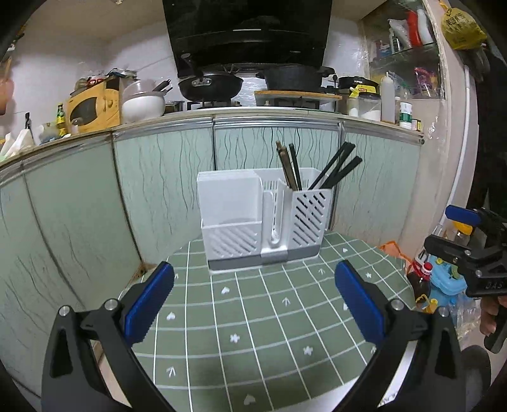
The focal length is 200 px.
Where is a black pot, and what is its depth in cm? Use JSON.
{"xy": [296, 78], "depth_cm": 71.6}
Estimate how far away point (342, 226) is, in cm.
75.7
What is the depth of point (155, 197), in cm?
73.1
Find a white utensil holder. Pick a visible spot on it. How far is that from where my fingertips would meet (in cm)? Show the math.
Where the fingertips would meet: pixel (253, 260), depth ≈ 13.1 cm
White utensil holder: pixel (289, 232), depth ≈ 36.1 cm
Ahead = object depth - fingertip depth = 36.1 - 13.1 = 23.0 cm
Right of the fingertips ≈ 6.7 cm
Down from the fingertips ≈ 0.7 cm
Total distance = sqrt(ahead^2 + right^2 + down^2) = sqrt(23.0^2 + 6.7^2 + 0.7^2) = 24.0 cm
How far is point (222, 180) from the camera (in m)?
0.314
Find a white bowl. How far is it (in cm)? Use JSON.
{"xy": [145, 106], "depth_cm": 58.0}
